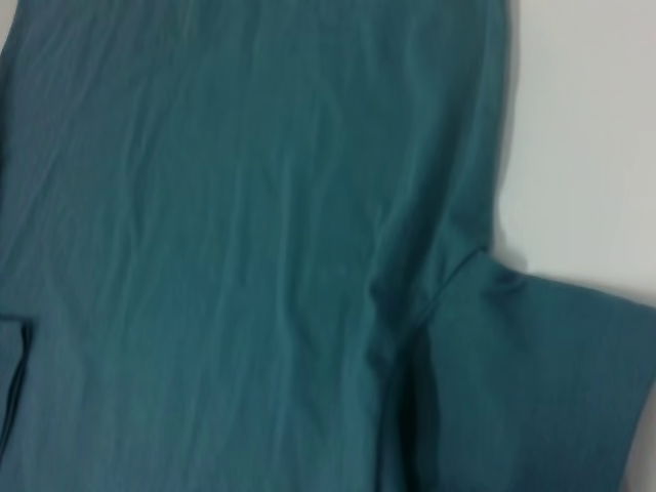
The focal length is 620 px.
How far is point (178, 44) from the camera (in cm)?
45.1
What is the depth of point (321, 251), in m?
0.299
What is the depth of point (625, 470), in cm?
20.0
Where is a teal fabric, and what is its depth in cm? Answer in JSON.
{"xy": [258, 284], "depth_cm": 31.7}
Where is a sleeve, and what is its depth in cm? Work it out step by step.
Position in the image: (529, 371)
Opposite edges: (408, 359), (635, 429)
Size in the image = √((635 − 408)² + (429 − 359)²) = 238 px
Actual size ≈ 8.5 cm
Depth = focal length × actual size ÷ size in the image = 620 × 8.5 ÷ 238 = 22.1 cm
